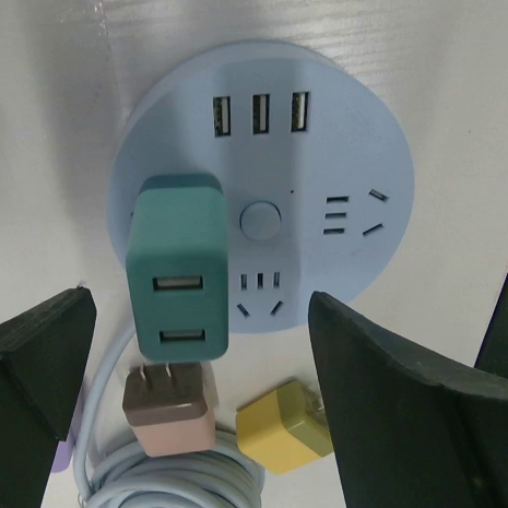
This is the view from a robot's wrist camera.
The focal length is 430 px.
Operator: A puck slides from the round blue socket hub horizontally toward the left border of the image. Will it go over the image's central vertical line?
Robot: yes
Operator: From the middle of the image, which direction, right or left, should a sideways sweep go so that it reaches the border having never met the round blue socket hub?
Robot: left
Operator: If the round blue socket hub and the pink-brown plug near [170, 412] were towed in a line straight toward the camera, would the pink-brown plug near [170, 412] be in front?
Robot: no
Operator: Should the gripper head right in the camera's view if it wants to get sideways closer to the yellow plug near [285, 437]?
Robot: yes
Operator: Suppose the picture is mirrored top-to-bottom. Is the yellow plug near [285, 437] then to the right or left of the pink-brown plug near [170, 412]?
Robot: right
